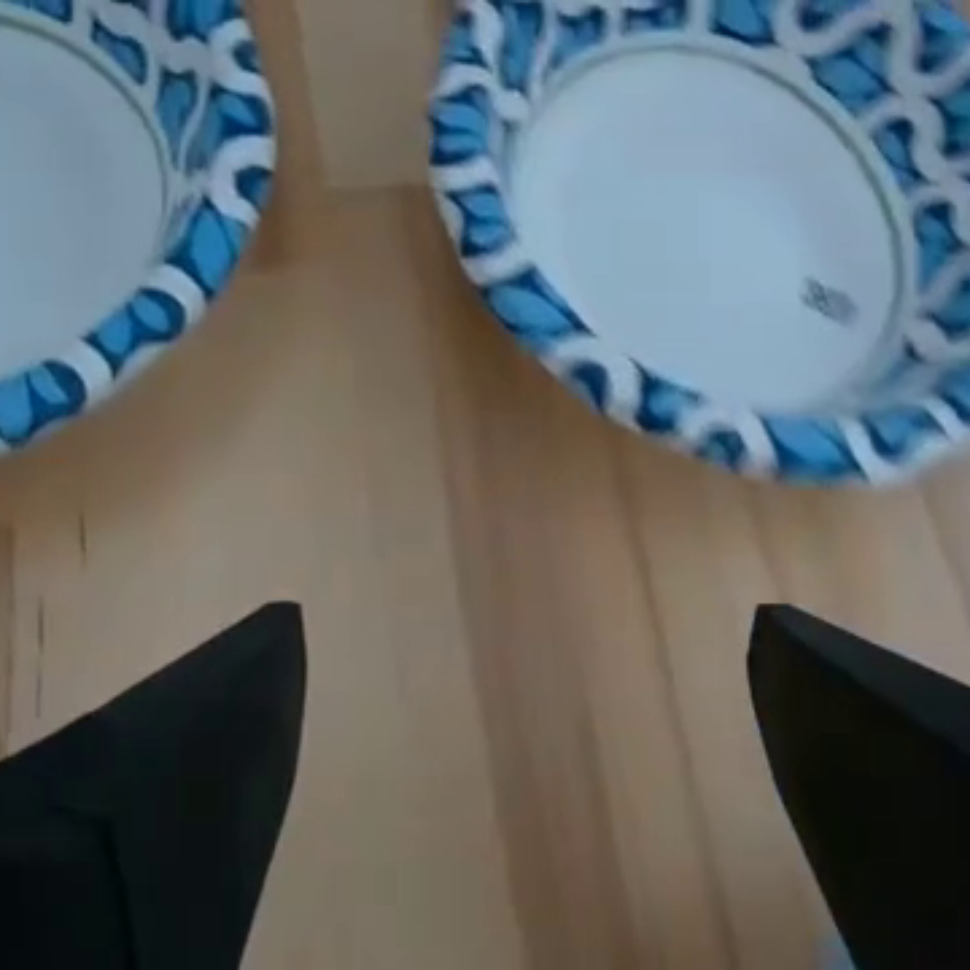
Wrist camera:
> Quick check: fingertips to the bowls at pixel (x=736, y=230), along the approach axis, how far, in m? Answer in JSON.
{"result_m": 0.189}
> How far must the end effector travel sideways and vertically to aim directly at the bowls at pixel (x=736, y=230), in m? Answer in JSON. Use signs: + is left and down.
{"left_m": -0.081, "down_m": -0.036}
